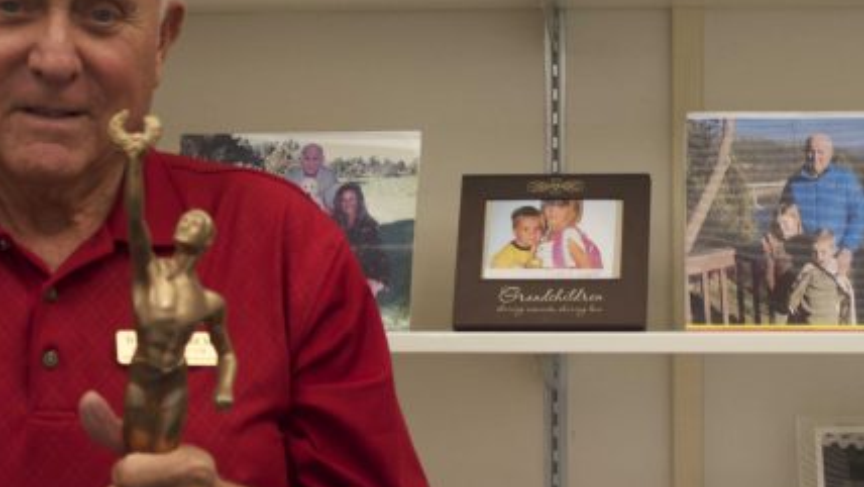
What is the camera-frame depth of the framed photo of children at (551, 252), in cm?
218.0
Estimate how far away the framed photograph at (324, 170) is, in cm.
224.8
